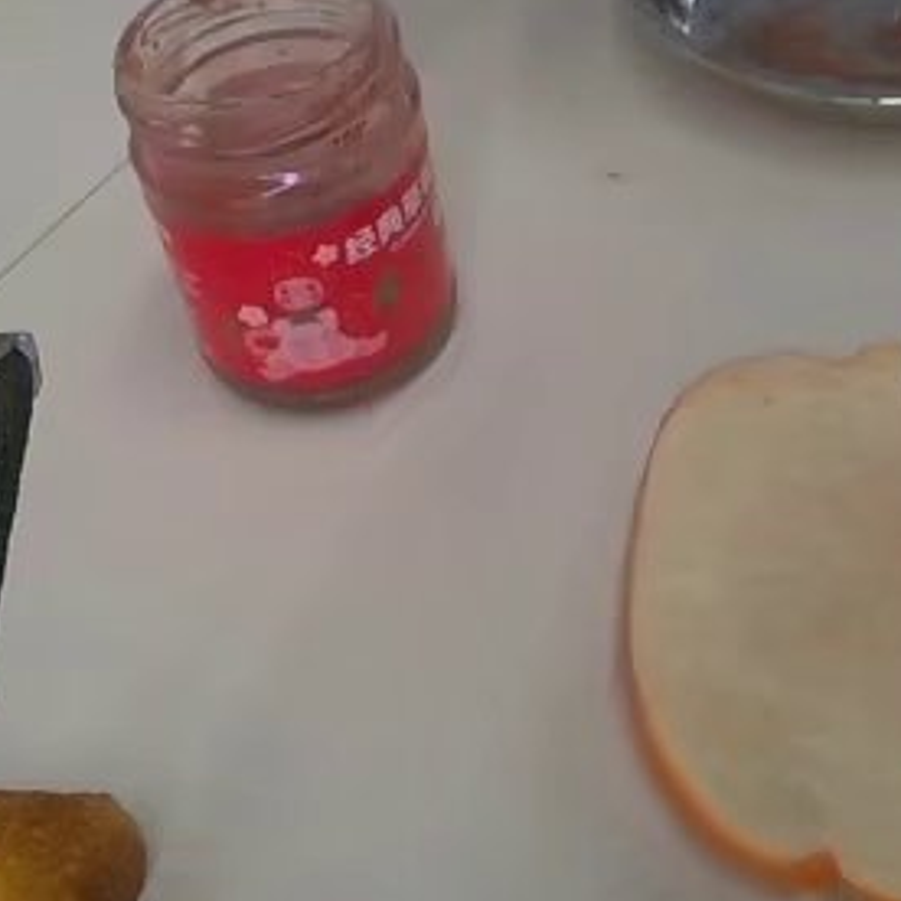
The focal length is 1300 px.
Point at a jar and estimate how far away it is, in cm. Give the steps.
Pixel: (252, 86)
Edges: (160, 229), (425, 145)
Size in pixels = sqrt((425 - 160)^2 + (229 - 145)^2) = 278 px
Actual size: about 5.2 cm
Depth = focal length * actual size / size in pixels = 1300 * 5.2 / 278 = 24.3 cm
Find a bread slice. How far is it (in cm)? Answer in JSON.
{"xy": [824, 716], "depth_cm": 19.2}
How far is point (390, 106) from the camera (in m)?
0.233
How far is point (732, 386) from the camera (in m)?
0.239
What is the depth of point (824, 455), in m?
0.225
